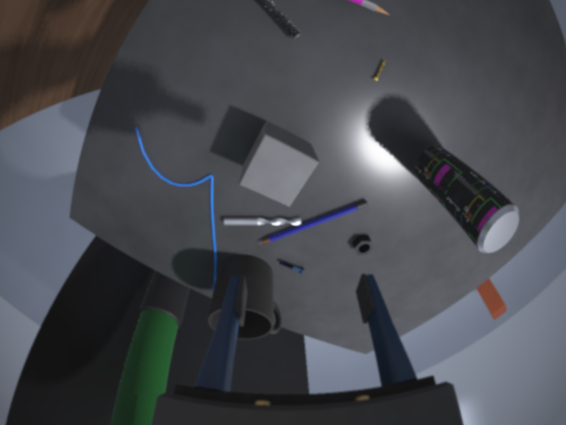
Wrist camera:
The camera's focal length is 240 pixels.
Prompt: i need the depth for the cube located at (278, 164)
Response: 20.2 centimetres

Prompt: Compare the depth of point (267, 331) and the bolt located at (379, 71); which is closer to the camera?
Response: The bolt located at (379, 71)

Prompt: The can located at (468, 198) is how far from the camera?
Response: 16.8 centimetres

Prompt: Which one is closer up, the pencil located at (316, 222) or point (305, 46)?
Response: Point (305, 46)

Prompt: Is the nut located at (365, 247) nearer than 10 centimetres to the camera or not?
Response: No

